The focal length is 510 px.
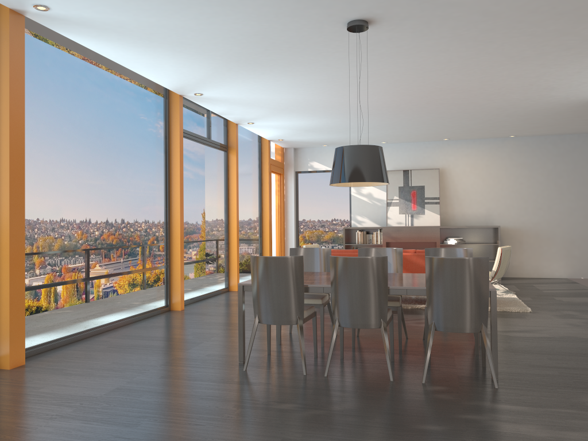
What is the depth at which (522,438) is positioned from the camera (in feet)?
9.46

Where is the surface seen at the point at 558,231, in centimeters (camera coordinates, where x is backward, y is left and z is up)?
(-1119, -581, -34)

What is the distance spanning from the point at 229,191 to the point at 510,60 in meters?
5.36

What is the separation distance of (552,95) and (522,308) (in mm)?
3258

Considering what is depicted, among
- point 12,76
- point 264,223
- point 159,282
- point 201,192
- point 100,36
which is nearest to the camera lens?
point 12,76

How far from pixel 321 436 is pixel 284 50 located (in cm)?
409

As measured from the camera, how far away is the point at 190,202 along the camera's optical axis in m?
8.18

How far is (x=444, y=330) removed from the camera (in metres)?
3.94

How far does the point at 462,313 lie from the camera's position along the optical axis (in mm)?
3871

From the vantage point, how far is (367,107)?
27.4 ft

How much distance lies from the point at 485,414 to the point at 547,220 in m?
9.18

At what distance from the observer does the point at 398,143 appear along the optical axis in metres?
12.1

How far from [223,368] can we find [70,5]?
3403 mm

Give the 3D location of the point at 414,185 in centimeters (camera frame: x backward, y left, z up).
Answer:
(-1181, -279, 70)

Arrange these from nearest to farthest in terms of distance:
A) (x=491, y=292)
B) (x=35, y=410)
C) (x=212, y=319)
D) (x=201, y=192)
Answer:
(x=35, y=410), (x=491, y=292), (x=212, y=319), (x=201, y=192)

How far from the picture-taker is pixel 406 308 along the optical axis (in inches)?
290

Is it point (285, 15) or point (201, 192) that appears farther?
point (201, 192)

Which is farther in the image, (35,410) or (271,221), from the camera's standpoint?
(271,221)

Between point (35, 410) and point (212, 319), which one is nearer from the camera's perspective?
point (35, 410)

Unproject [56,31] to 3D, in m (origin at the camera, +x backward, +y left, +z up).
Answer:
(-5.01, 2.33, 1.81)

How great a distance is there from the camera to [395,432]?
2982mm

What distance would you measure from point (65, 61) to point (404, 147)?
8363 millimetres

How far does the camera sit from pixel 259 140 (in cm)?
1144
